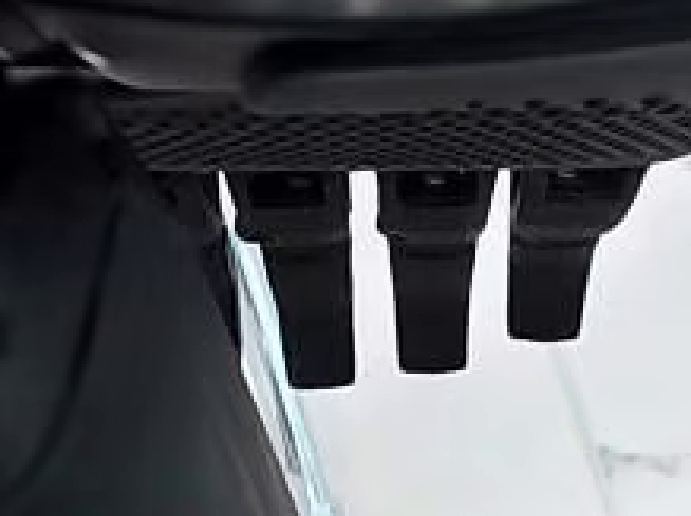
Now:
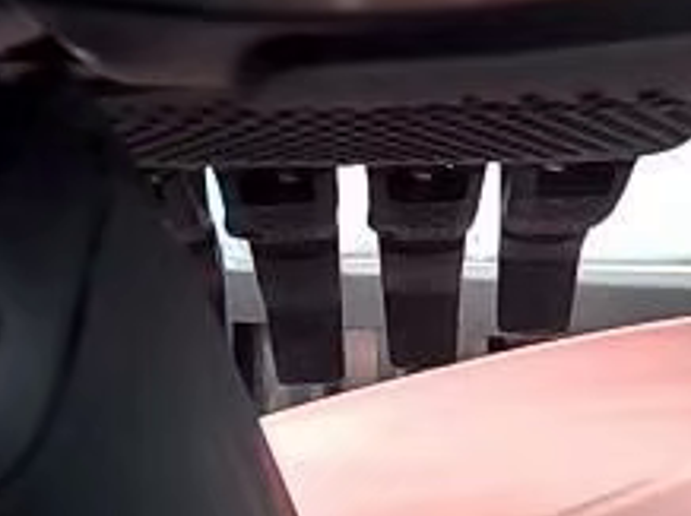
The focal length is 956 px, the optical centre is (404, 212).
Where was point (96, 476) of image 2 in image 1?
on the gripper
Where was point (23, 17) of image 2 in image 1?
on the gripper
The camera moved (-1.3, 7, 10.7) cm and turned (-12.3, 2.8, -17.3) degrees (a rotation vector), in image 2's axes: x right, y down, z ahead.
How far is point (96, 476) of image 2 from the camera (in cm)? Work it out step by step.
In image 1: it moves with the camera, so can't triangulate
Estimated depth ~ 6.2 cm
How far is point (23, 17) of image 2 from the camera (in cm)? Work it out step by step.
In image 1: it moves with the camera, so can't triangulate
Estimated depth ~ 5.9 cm
